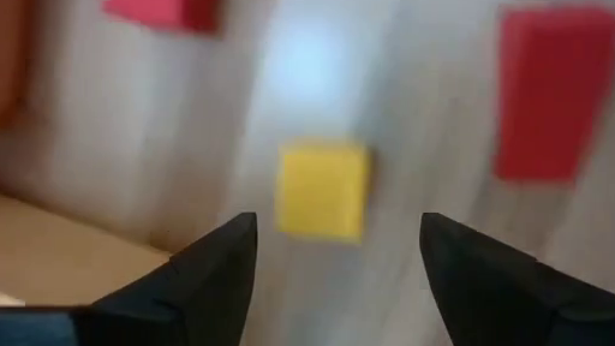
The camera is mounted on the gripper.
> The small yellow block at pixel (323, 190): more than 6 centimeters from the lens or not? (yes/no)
Yes
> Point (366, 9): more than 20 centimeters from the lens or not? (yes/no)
No
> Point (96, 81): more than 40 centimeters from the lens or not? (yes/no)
No
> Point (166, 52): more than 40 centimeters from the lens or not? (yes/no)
No
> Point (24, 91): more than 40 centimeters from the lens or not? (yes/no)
No
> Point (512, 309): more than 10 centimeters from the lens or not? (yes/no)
No
